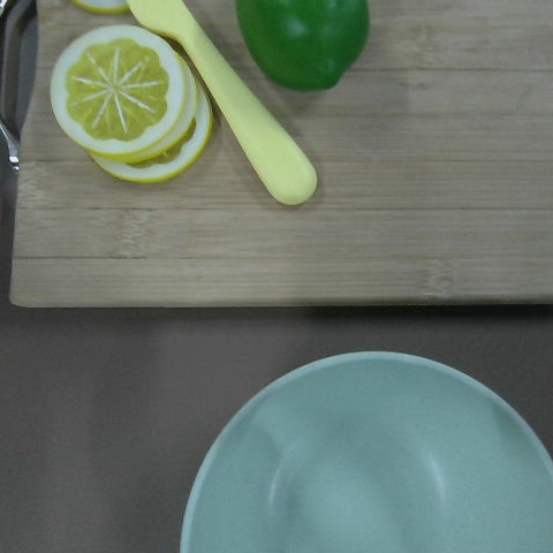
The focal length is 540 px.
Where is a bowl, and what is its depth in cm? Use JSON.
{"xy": [369, 452], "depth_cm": 23.7}
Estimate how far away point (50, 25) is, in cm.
25.4
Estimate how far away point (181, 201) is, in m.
0.239
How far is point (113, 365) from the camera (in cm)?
24.4
